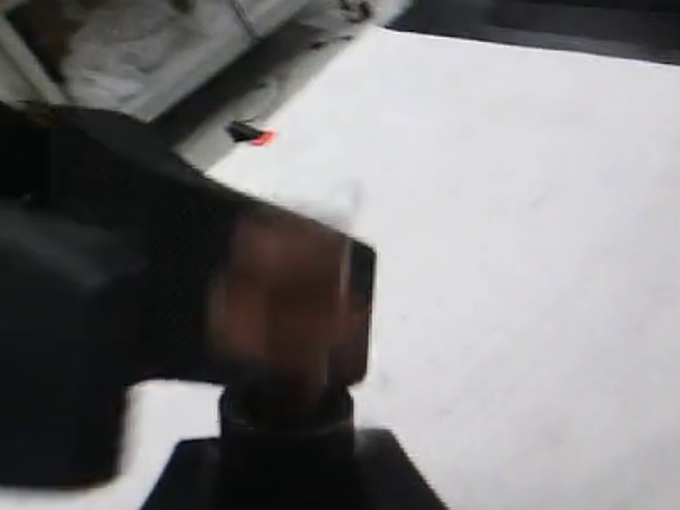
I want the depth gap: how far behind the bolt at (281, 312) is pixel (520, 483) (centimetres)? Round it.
The depth of pixel (520, 483) minus the depth of the bolt at (281, 312) comes out to 29 cm.
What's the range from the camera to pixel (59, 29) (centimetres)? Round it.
The image puts pixel (59, 29) at a depth of 218 cm.
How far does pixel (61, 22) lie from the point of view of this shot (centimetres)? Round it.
From where the picture was taken, pixel (61, 22) is about 218 cm away.
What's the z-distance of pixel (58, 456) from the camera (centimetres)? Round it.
Pixel (58, 456) appears at a camera distance of 10 cm.
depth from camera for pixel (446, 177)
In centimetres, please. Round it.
The distance between the camera and pixel (446, 177) comes out to 58 cm.
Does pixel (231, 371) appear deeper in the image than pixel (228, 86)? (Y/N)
N
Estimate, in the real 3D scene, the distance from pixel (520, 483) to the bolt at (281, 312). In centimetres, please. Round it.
From pixel (520, 483) to the bolt at (281, 312) it is 32 cm.
